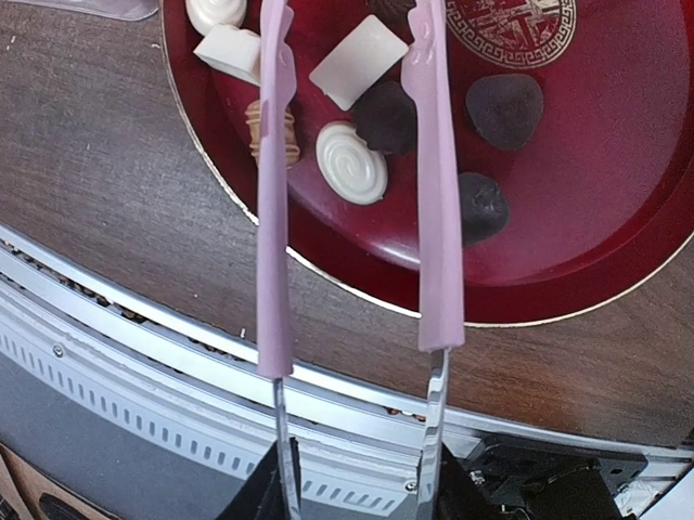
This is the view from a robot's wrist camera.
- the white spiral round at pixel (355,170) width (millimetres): 21
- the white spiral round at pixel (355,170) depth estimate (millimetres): 147
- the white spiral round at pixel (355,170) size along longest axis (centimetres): 3.7
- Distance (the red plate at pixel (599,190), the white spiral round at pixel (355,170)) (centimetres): 12.6
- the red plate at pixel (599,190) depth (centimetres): 15.8
